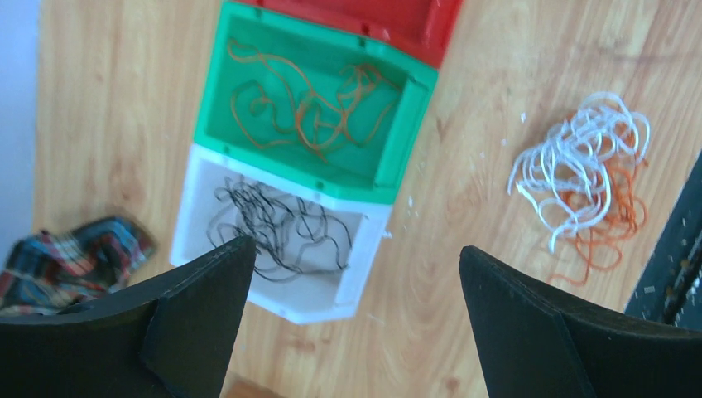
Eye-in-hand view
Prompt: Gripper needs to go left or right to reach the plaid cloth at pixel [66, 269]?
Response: Left.

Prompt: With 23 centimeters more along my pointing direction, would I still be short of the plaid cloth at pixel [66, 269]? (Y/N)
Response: N.

